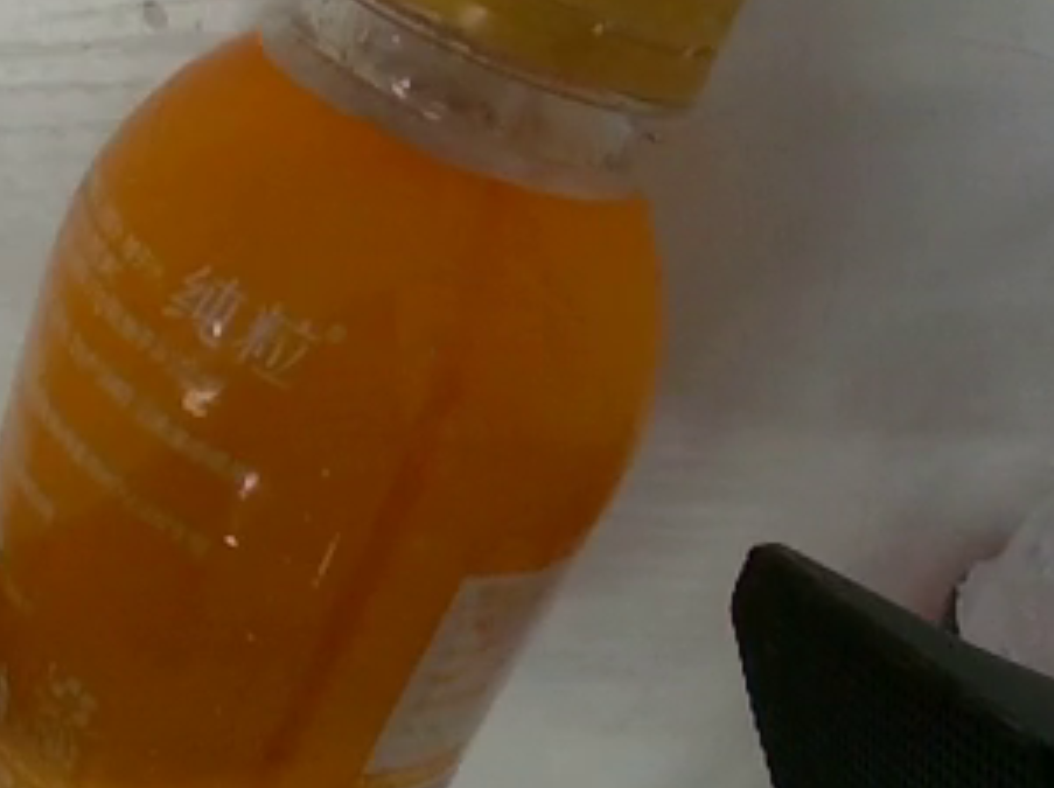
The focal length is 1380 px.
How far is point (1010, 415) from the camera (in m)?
0.160
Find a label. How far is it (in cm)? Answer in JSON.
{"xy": [477, 639], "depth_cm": 13.3}
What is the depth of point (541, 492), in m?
0.125
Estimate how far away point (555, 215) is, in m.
0.121
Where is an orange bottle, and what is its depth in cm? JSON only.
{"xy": [344, 341], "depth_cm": 11.5}
